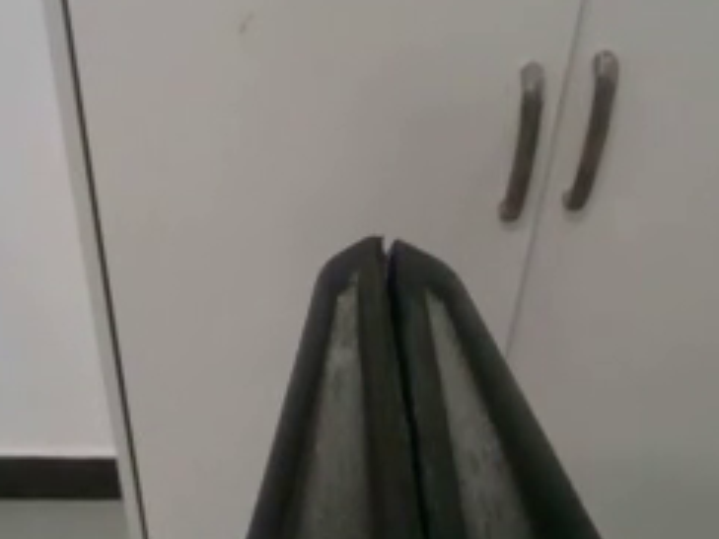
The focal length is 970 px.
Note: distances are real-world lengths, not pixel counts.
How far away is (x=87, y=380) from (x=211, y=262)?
442mm

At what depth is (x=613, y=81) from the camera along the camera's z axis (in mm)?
441

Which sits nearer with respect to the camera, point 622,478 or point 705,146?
point 705,146

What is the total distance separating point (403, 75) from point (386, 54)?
13 millimetres

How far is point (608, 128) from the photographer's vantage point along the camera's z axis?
45.4 cm

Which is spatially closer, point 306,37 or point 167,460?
point 306,37

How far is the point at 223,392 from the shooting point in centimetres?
55.0

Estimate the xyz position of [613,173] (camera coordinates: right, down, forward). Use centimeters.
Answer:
(12.2, -4.6, 47.9)

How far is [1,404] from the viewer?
0.899 meters

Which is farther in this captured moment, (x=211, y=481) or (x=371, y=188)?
(x=211, y=481)

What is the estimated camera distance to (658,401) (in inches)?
23.14

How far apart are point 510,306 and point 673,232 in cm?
9.0

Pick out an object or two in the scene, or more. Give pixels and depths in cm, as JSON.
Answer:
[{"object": "white cabinet", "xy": [341, 185], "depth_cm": 46.6}]

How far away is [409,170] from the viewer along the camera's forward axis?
18.28 inches

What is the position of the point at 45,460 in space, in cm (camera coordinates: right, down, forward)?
(-31.1, 18.9, 94.2)

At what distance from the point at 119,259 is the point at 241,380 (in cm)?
10.7

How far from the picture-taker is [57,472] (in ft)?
3.134

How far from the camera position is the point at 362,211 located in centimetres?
47.7
